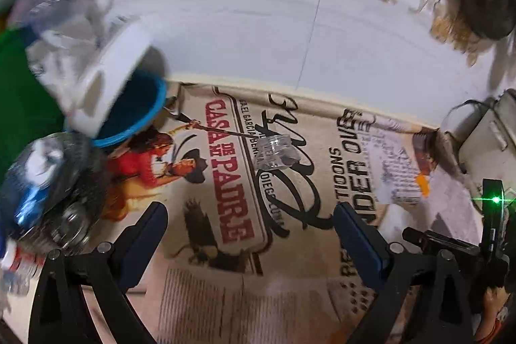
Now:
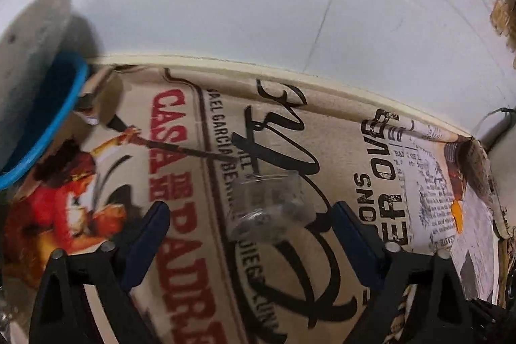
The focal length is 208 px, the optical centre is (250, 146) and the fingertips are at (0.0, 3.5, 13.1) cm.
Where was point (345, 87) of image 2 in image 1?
[322, 97]
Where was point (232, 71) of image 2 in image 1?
[254, 89]
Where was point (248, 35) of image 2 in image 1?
[262, 68]
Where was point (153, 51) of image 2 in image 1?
[206, 76]
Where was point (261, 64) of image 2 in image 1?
[271, 85]
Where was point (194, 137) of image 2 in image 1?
[233, 126]
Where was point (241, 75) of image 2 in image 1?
[259, 92]
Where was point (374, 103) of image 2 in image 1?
[343, 106]
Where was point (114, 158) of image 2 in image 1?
[185, 136]
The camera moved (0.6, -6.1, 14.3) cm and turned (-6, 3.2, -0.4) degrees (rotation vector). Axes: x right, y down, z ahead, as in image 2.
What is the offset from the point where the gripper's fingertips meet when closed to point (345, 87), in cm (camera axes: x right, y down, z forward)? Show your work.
Match in image 1: (322, 97)
Lens distortion: too large to triangulate
Estimated depth ≈ 20.8 cm
Right of the camera ≈ 10.6 cm
Down from the camera ≈ -6.6 cm
Offset = (right, down, depth) − fingertips = (10.6, -6.6, 20.8) − (0.0, 3.5, 13.1) = (10.6, -10.1, 7.7) cm
Would the fingertips close on that exact spot? no
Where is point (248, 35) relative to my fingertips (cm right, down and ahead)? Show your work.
Match in image 1: (262, 68)
Lens distortion: too large to triangulate
Estimated depth ≈ 17.4 cm
Right of the camera ≈ -0.2 cm
Down from the camera ≈ -10.4 cm
Offset = (right, down, depth) − fingertips = (-0.2, -10.4, 17.4) − (0.0, 3.5, 13.1) = (-0.2, -13.9, 4.3) cm
Would the fingertips close on that exact spot? no
